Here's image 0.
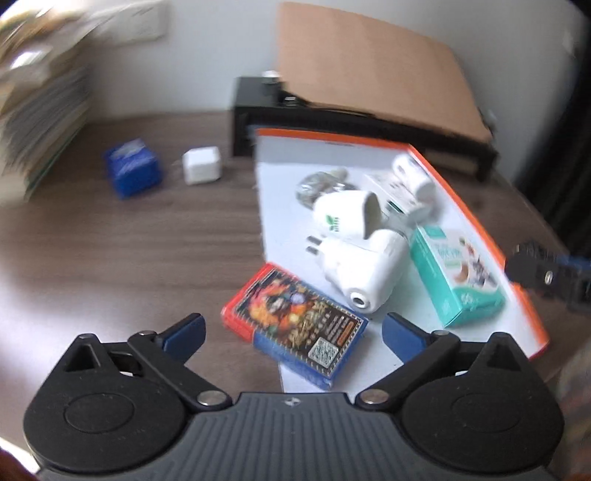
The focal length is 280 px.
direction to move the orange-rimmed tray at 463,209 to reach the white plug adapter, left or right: left
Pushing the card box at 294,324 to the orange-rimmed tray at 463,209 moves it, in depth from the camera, farther
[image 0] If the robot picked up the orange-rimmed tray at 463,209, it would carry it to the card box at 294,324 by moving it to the left in the frame.
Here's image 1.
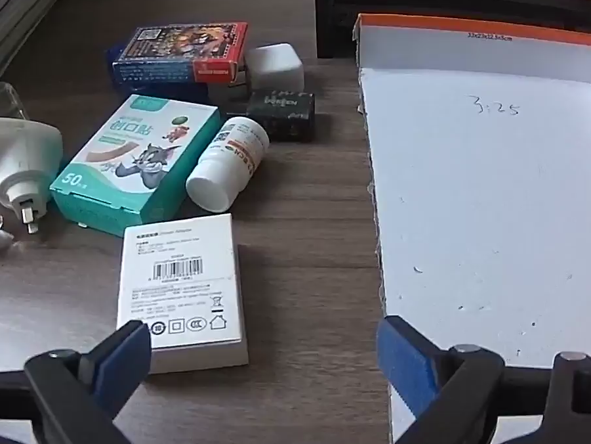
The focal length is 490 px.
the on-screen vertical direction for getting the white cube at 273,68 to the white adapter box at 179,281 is down
